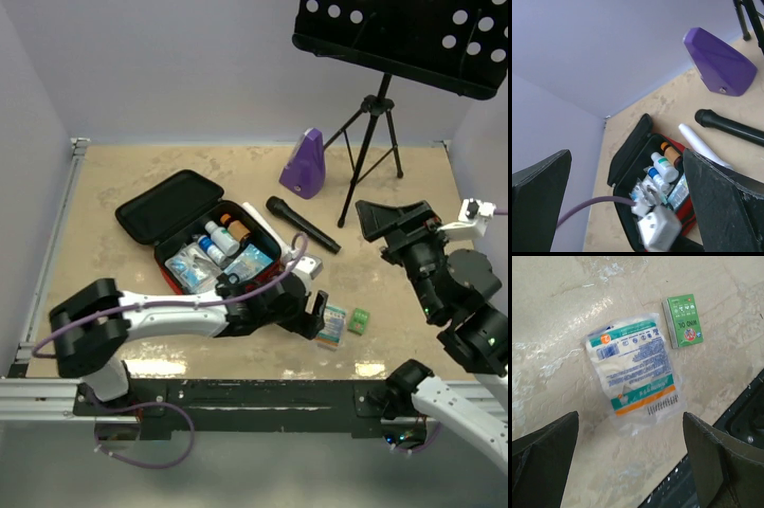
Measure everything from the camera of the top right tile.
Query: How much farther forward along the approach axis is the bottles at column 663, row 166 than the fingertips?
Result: Roughly 7.9 inches
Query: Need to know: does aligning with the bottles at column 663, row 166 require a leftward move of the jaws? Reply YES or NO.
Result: NO
